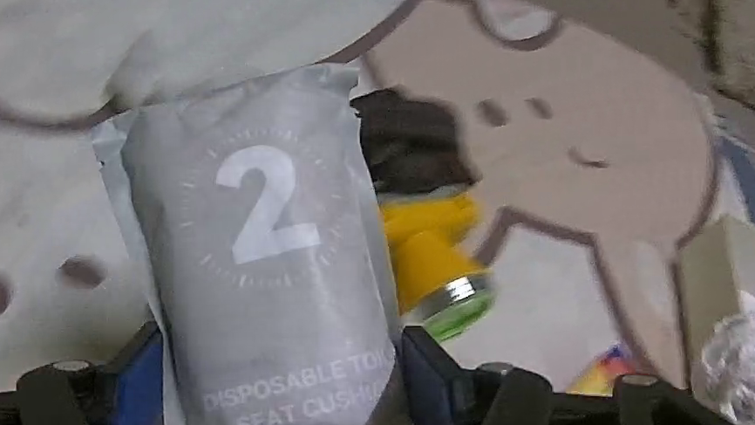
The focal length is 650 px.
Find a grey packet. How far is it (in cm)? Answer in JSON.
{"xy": [241, 194], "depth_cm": 14.5}
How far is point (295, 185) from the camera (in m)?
0.146
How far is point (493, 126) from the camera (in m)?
0.429
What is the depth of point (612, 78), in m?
0.501
